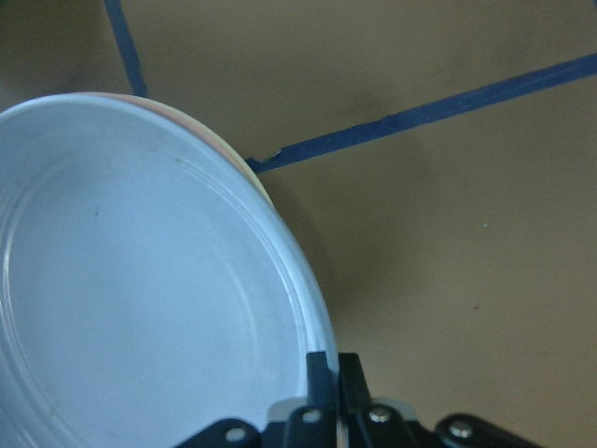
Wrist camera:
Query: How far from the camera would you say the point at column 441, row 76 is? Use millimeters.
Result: approx. 223 millimeters
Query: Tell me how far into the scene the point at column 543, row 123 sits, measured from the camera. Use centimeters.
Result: approx. 21.9 centimeters
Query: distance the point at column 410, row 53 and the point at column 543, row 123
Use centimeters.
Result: approx. 7.6 centimeters
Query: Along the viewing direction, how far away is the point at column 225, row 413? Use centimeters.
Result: approx. 21.4 centimeters
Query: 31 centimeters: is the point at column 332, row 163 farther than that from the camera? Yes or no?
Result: no
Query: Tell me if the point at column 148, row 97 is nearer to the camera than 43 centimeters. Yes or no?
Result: yes
